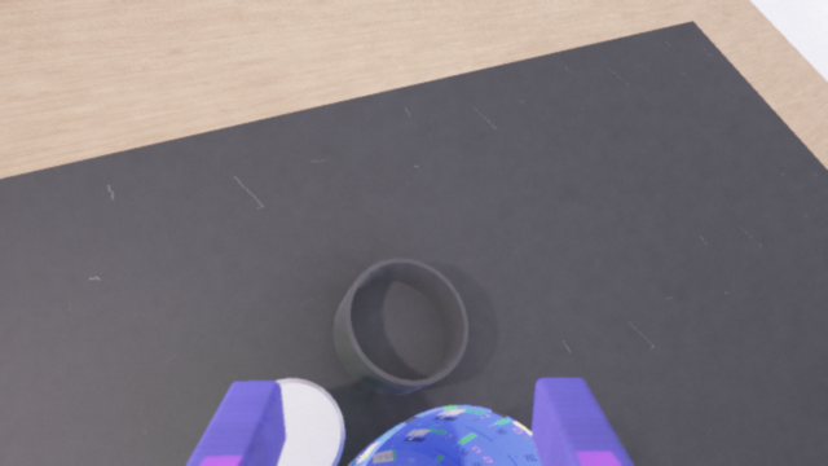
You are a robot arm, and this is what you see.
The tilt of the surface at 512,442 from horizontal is 86°.
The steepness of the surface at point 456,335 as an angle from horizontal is 89°.
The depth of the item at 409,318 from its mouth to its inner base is 4.5 centimeters.
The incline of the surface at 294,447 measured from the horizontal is 0°.
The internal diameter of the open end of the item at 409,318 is 11.4 centimeters.
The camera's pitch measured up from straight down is 36°.
